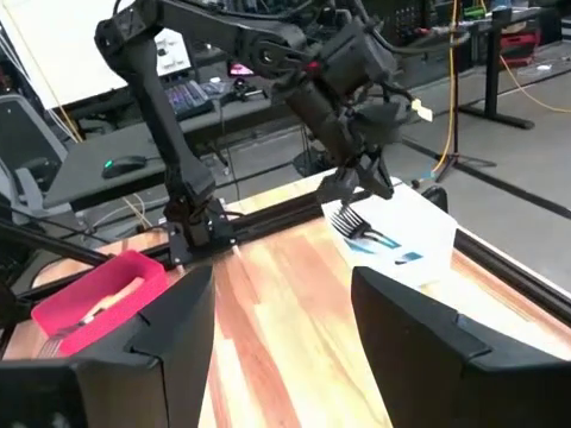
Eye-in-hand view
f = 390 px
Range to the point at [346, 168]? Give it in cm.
50.3 centimeters
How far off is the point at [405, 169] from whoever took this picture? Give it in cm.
282.4 centimeters
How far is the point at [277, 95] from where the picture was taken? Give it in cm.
48.4 centimeters
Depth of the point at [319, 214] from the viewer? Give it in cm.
76.7 centimeters
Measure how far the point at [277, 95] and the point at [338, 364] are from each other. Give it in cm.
33.9 centimeters
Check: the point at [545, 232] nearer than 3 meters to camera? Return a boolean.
True
